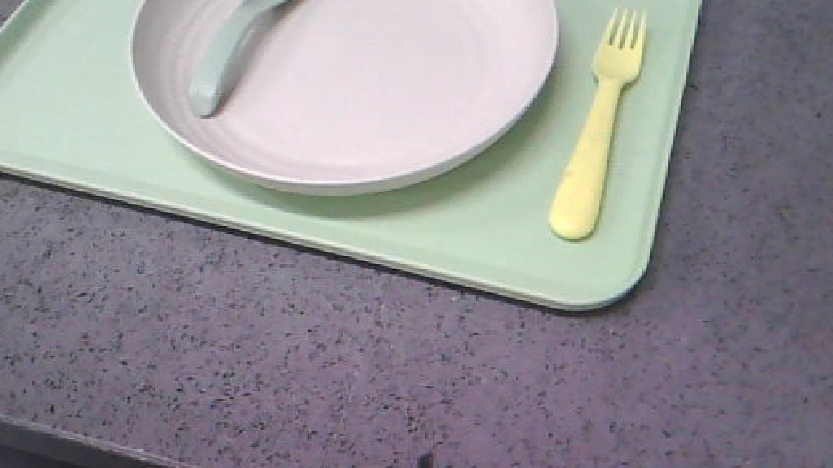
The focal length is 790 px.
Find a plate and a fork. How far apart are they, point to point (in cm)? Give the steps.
Plate: at (406, 61), depth ≈ 44.0 cm
Fork: at (619, 53), depth ≈ 43.7 cm
Gap in the image plane ≈ 11.7 cm
Depth gap = 44.0 - 43.7 = 0.3 cm
Distance = √(gap in the image plane² + depth gap²) = √(11.7² + 0.3²) = 11.7 cm
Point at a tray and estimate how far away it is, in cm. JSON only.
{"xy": [45, 108], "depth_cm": 43.6}
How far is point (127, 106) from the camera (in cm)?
43.4
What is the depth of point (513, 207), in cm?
38.8
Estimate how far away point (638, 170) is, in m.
0.397
